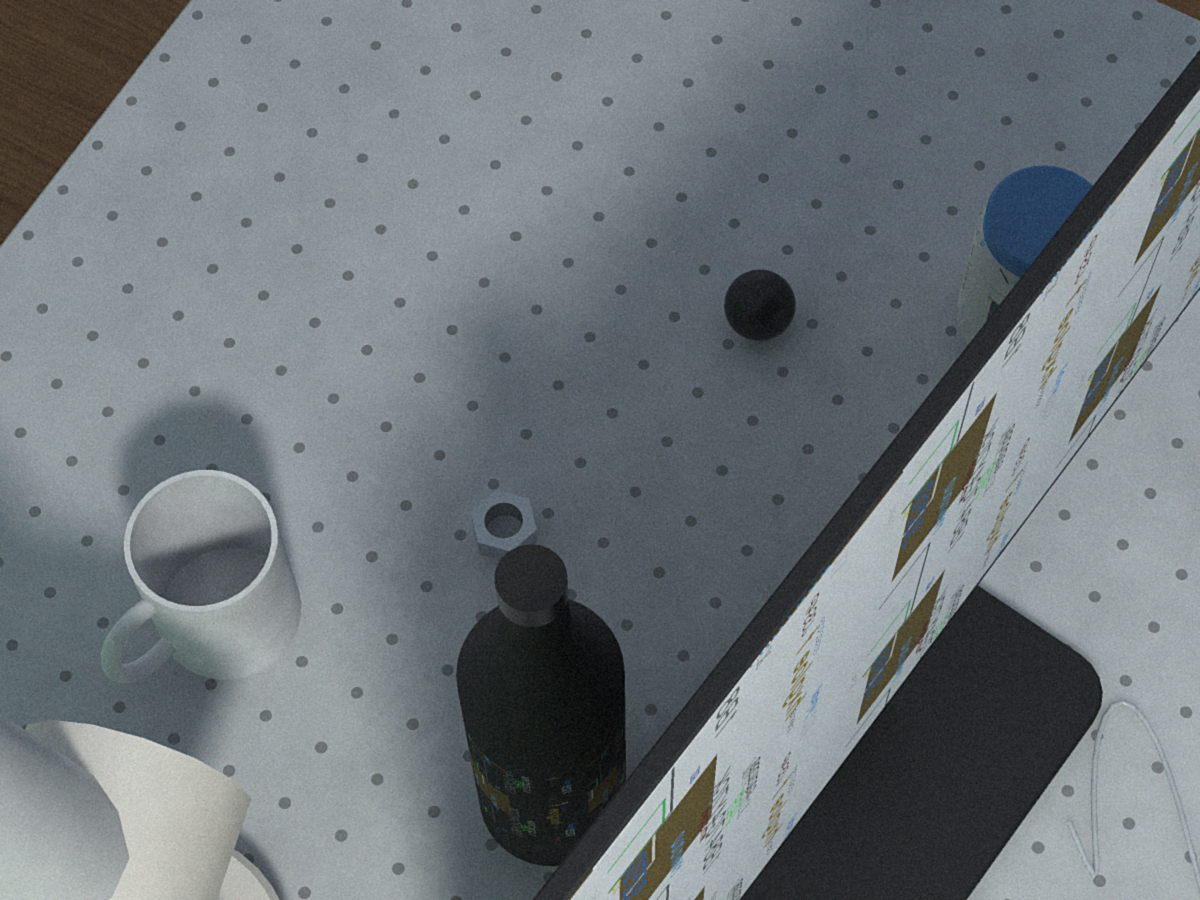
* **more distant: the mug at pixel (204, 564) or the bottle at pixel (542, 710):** The mug
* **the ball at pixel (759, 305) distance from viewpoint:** 1.40 meters
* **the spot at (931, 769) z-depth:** 1.31 meters
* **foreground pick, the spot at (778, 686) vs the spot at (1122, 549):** The spot at (778, 686)
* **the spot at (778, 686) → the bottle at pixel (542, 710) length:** 0.20 meters
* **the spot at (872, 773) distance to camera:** 1.31 meters
